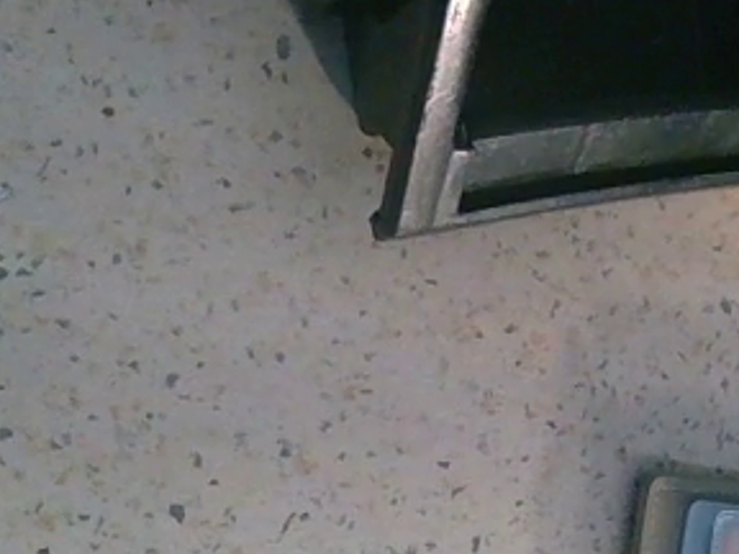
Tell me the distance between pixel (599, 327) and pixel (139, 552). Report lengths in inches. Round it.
It's about 5 in.
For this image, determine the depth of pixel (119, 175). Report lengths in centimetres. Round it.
Estimated at 22 cm.
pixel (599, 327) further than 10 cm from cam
yes
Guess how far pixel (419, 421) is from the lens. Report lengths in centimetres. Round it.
Roughly 24 cm.
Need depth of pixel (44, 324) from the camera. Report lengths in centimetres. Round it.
The depth is 21 cm.
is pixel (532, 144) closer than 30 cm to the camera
yes
